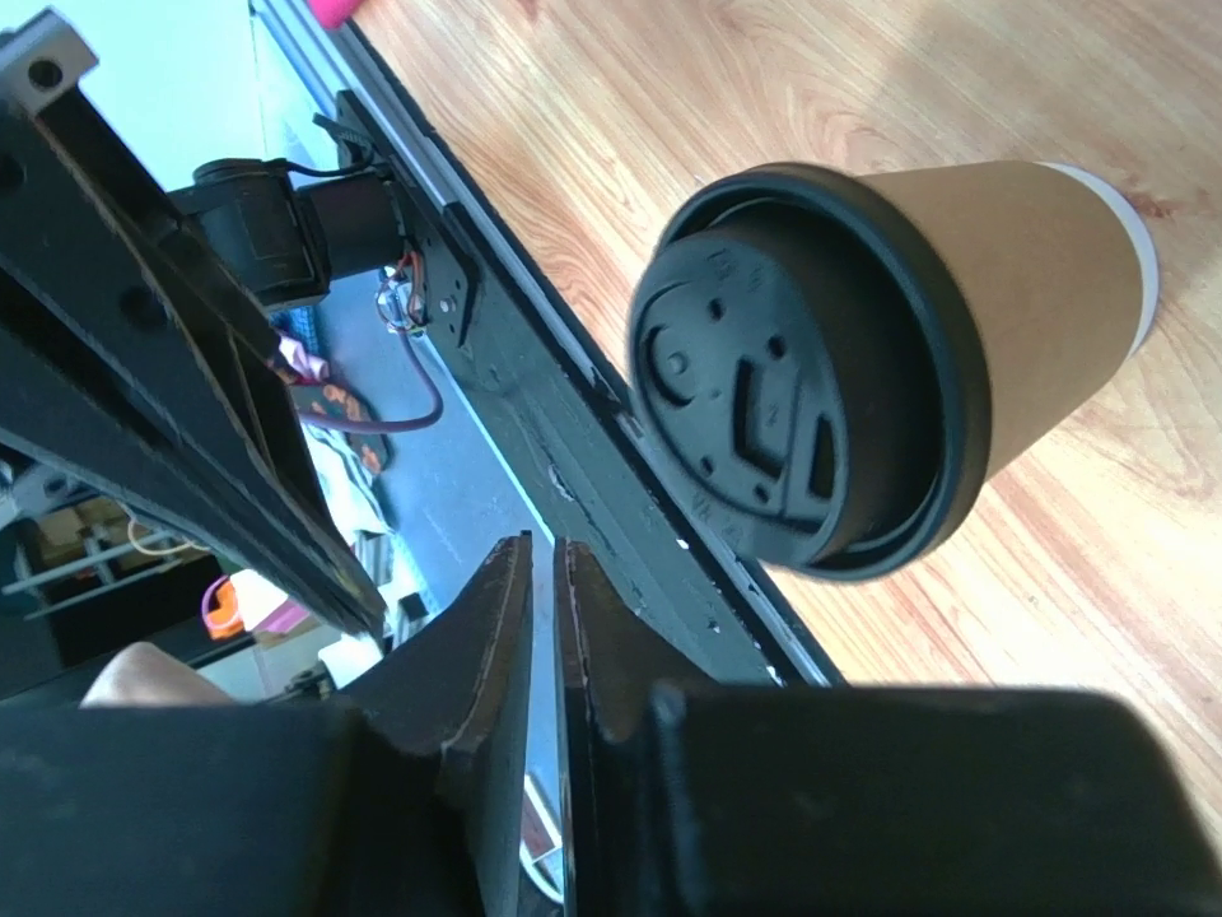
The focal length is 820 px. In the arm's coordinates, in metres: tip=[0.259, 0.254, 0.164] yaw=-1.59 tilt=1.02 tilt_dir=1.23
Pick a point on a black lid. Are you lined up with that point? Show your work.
Black lid: at (811, 380)
Spot straight below the gripper: (747, 459)
Gap right in the picture ≈ 0.013 m
Gap up in the picture ≈ 0.026 m
Picture right, in the arm's axes = (cos(yaw), sin(yaw)) = (cos(-1.59), sin(-1.59)) = (-0.019, -1.000)
Picture up, in the arm's axes = (-sin(yaw), cos(yaw)) = (1.000, -0.019)
Move = gap right · picture right + gap up · picture up = 0.013 · (-0.019, -1.000) + 0.026 · (1.000, -0.019) = (0.026, -0.013) m
New position = tip + move = (0.259, 0.254) + (0.026, -0.013) = (0.285, 0.241) m
Length of the move = √(0.026² + (-0.013)²) = 0.029 m
Lined up (within 0.02 m)? 0.029 ≥ 0.02, so no
